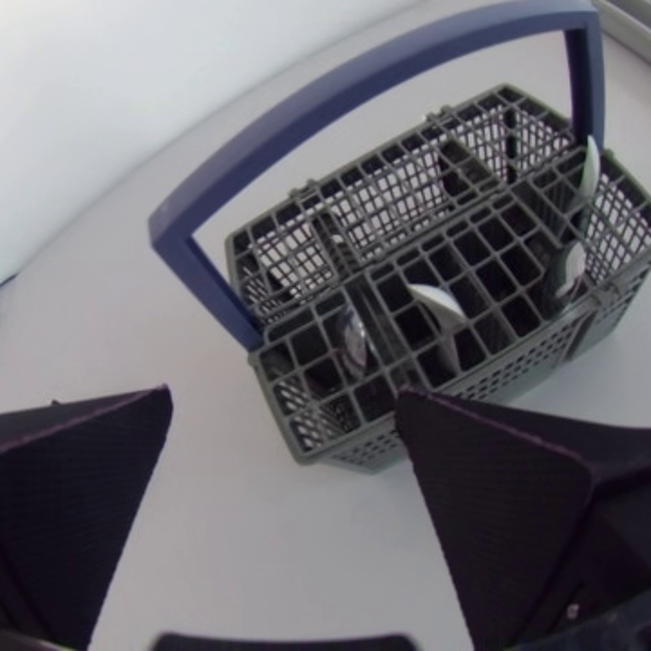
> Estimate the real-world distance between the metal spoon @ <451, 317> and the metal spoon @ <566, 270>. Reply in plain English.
It's about 0.056 meters.
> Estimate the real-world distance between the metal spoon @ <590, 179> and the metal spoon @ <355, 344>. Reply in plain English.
Somewhere around 0.143 meters.
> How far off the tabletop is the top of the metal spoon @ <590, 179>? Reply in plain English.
It reaches 0.144 meters.
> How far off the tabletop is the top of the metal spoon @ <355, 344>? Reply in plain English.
It reaches 0.120 meters.
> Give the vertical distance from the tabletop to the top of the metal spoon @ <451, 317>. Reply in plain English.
It reaches 0.139 meters.
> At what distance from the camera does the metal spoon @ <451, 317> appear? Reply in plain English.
Depth: 0.158 meters.
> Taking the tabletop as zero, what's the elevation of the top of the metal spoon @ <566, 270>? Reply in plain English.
It reaches 0.132 meters.
